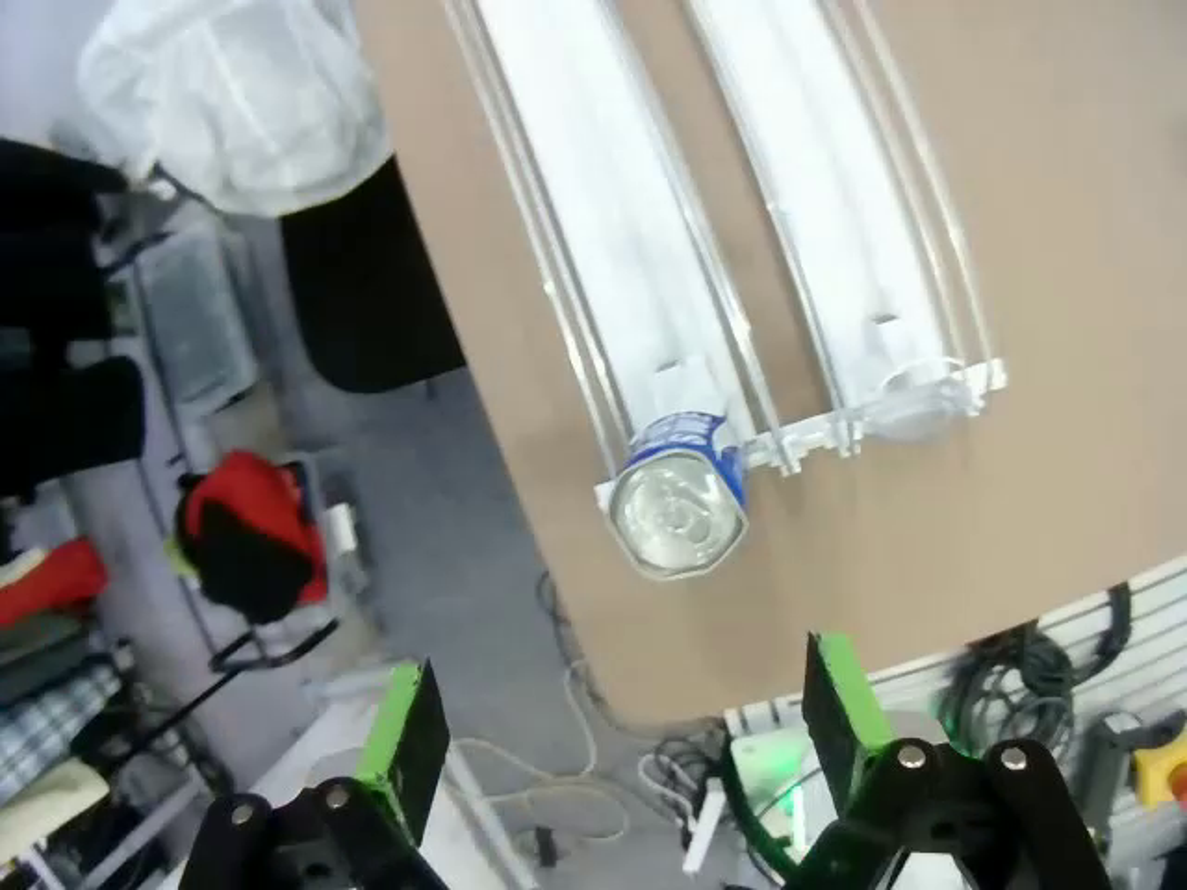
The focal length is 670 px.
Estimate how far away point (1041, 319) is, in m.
0.323
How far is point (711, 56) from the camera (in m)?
0.317
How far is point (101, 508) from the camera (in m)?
1.696
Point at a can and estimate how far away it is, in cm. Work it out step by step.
Location: (677, 499)
Edges: (609, 500), (744, 491)
Span in the image = sqrt((744 - 609)**2 + (500 - 491)**2) = 135 px
Real span ~ 5.2 cm
Depth = focal length * real span / span in the image = 670 * 5.2 / 135 = 25.8 cm
